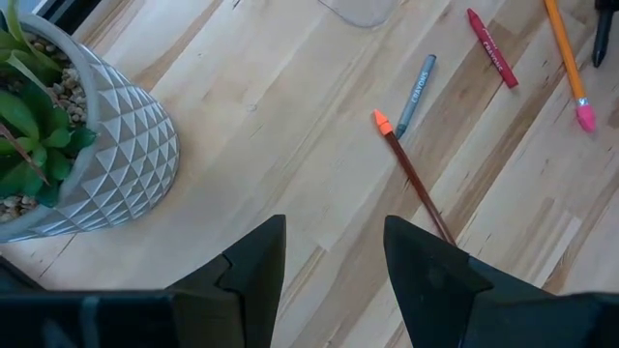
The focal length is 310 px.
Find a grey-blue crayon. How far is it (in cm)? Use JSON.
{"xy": [428, 64], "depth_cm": 29.6}
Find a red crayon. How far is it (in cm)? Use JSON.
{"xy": [478, 25], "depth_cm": 30.0}
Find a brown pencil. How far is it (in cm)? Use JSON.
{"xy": [383, 124], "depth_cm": 28.5}
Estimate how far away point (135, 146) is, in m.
0.200
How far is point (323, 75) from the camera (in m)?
0.296
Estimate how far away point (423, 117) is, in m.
0.295
